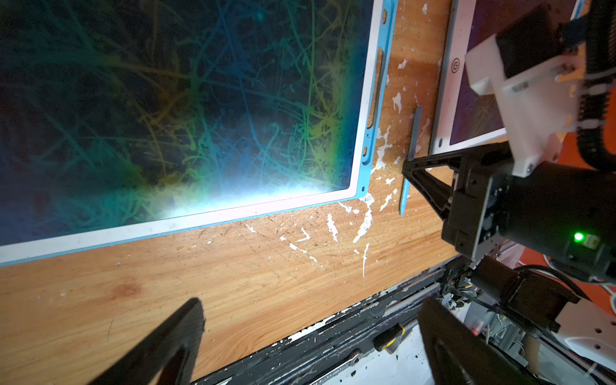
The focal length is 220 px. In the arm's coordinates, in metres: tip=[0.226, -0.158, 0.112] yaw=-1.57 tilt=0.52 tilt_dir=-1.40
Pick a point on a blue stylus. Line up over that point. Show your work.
Blue stylus: pixel (418, 110)
Spot straight below the gripper: (251, 215)
Error right in the picture ~ 0.178 m
Error up in the picture ~ 0.068 m
Picture right, in the arm's axes = (cos(yaw), sin(yaw)) = (cos(-1.57), sin(-1.57)) = (0.001, -1.000)
Picture up, in the arm's axes = (-sin(yaw), cos(yaw)) = (1.000, 0.001)
Move = error right * picture right + error up * picture up = 0.178 * (0.001, -1.000) + 0.068 * (1.000, 0.001) = (0.068, -0.178) m
New position = tip + move = (0.226, -0.158) + (0.068, -0.178) = (0.294, -0.336) m
Length of the move = sqrt(0.068**2 + (-0.178)**2) = 0.191 m
Lined up already (within 0.02 m)? 0.191 >= 0.02, so no
